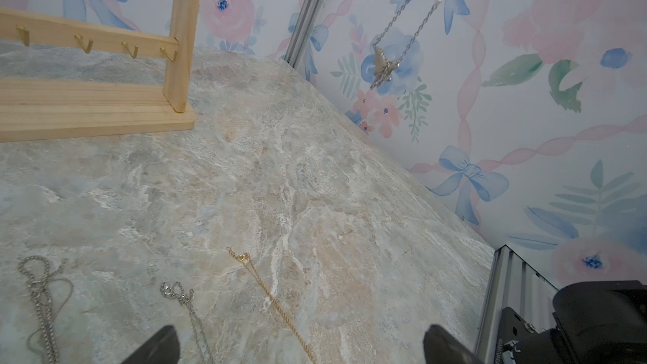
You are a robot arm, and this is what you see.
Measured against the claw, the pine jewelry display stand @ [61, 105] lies left.
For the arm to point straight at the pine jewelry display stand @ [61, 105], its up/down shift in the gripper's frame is 3.7 cm up.
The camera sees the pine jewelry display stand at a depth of 28.5 cm.
